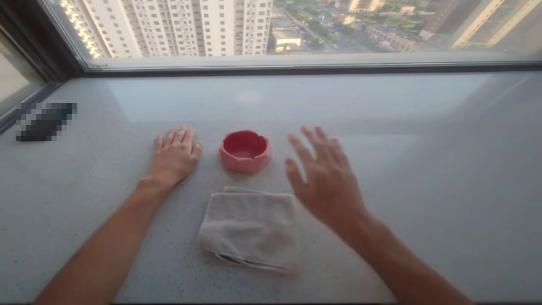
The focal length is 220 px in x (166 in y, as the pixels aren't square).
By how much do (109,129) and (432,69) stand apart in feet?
3.69

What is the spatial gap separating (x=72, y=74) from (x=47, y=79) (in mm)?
77

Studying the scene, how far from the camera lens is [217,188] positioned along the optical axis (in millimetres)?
450

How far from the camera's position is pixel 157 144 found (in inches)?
18.99

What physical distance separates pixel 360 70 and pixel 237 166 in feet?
2.22

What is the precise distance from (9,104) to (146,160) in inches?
20.84

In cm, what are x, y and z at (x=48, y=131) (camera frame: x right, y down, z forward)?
(-55.2, -5.6, 46.5)

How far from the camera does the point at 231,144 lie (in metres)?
0.48

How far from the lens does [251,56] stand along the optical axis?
736mm

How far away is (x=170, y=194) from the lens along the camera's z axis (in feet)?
1.38

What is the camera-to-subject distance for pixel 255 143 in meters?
0.49

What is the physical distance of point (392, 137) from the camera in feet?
3.86

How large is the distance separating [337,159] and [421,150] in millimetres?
1186

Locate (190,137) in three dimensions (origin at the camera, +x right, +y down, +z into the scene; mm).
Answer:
(-182, -41, 490)

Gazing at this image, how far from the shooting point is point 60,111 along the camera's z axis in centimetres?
55.5

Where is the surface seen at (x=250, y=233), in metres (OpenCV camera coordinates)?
(-0.037, 0.158, 0.392)

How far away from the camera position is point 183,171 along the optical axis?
1.397ft
